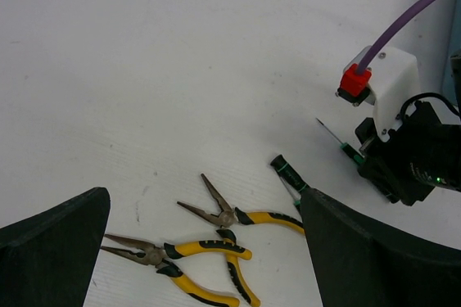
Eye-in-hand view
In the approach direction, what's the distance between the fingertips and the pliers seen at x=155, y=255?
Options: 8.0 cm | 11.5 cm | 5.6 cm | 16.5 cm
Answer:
5.6 cm
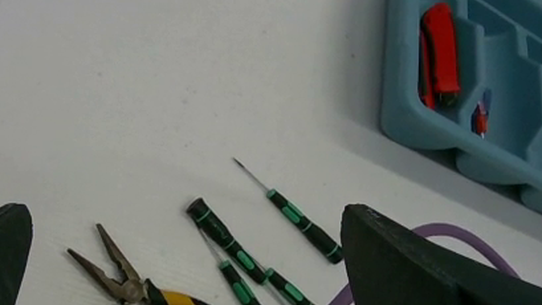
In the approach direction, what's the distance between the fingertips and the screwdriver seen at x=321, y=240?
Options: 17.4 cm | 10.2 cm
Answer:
17.4 cm
